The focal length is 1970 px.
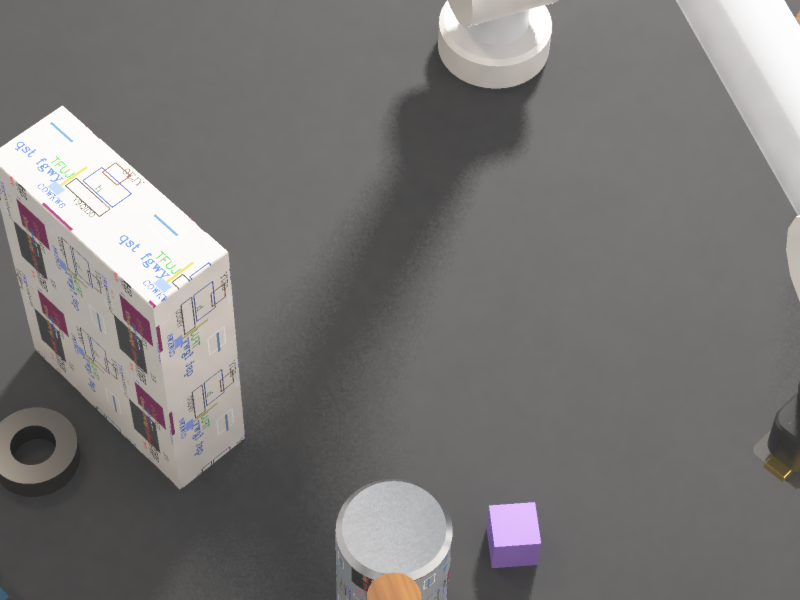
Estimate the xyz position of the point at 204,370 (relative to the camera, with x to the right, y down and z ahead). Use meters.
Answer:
(-0.128, 0.046, 1.291)

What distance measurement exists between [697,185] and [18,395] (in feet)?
1.786

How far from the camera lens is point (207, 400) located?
1322 mm

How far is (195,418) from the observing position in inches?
52.19

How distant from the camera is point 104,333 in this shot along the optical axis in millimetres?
1293

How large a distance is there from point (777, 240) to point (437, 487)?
13.45 inches

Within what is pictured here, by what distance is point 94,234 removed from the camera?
4.003 ft

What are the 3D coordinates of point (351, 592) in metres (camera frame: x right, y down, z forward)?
(-0.031, 0.187, 1.261)

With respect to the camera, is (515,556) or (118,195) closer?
(118,195)

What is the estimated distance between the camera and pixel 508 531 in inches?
52.37

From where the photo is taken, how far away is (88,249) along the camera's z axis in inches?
47.83

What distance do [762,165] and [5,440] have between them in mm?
622

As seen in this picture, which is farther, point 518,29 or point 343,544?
point 518,29

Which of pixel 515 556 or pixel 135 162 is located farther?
pixel 135 162

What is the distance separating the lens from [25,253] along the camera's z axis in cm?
131.8

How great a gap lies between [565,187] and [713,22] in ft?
1.363

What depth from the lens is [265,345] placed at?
1448 millimetres
